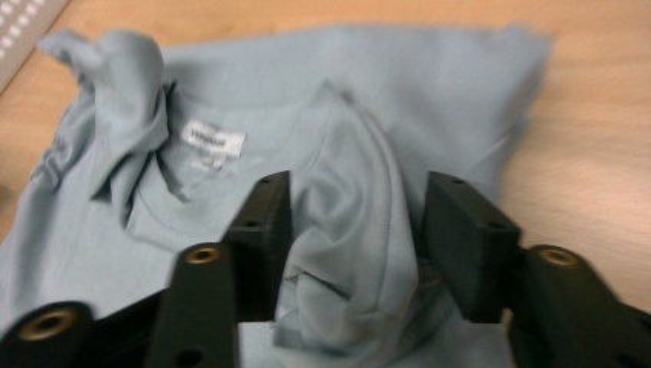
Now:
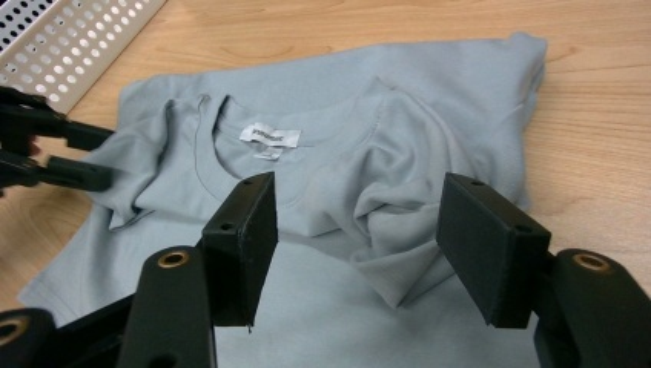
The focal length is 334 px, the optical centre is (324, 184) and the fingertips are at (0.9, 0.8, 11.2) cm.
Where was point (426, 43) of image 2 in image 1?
[397, 29]
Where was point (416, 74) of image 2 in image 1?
[378, 78]
